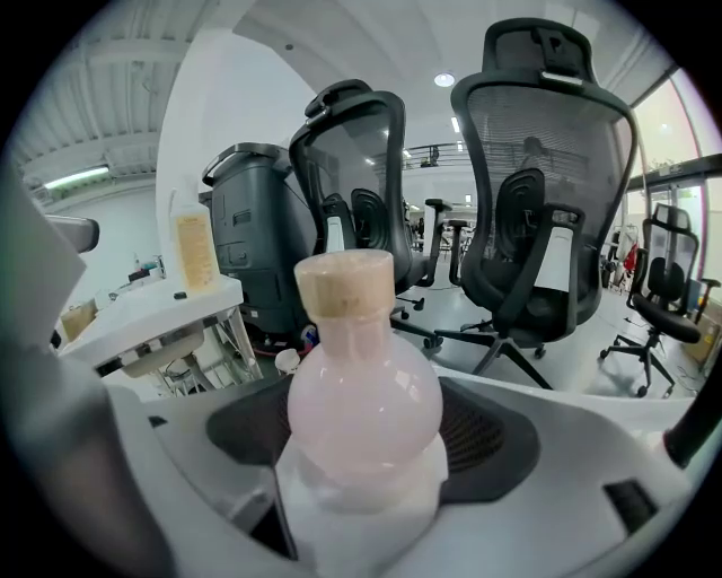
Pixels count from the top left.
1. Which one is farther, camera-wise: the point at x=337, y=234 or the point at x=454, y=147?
point at x=454, y=147
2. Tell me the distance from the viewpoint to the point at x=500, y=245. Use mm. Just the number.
401
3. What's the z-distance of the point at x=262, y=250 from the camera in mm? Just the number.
664
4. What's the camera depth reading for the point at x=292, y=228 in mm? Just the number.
738
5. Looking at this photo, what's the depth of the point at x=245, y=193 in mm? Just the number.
587
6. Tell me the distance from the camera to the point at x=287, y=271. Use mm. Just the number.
744
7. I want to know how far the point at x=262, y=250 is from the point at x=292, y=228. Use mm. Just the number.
174
